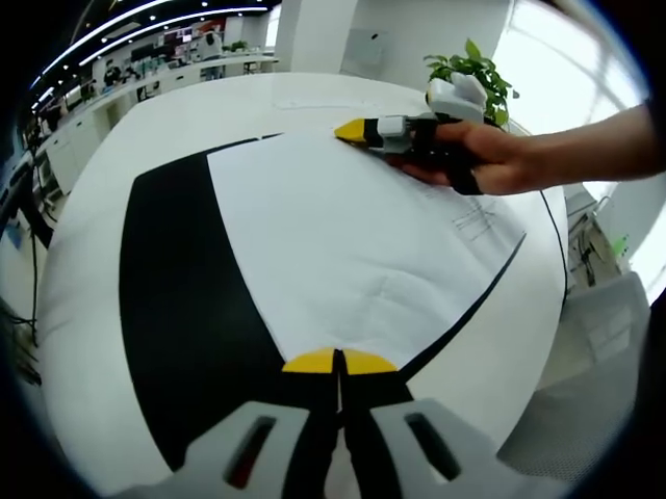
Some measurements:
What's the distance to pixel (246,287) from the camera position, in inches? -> Maybe 5.4 inches.
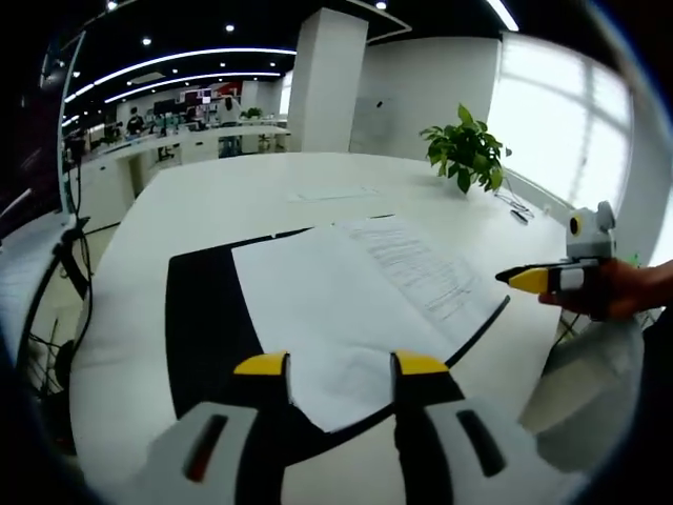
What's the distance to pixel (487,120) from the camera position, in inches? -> Maybe 68.4 inches.
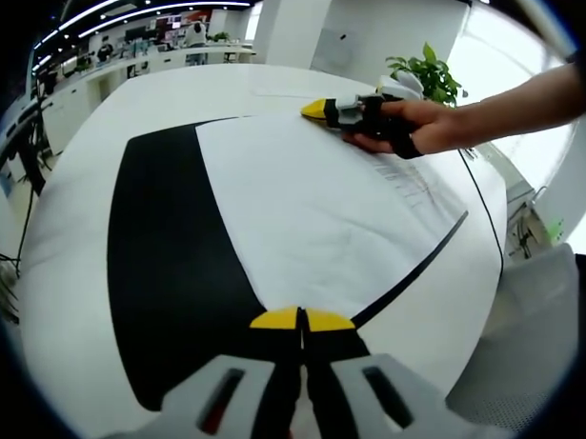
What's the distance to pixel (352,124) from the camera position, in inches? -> Maybe 9.8 inches.
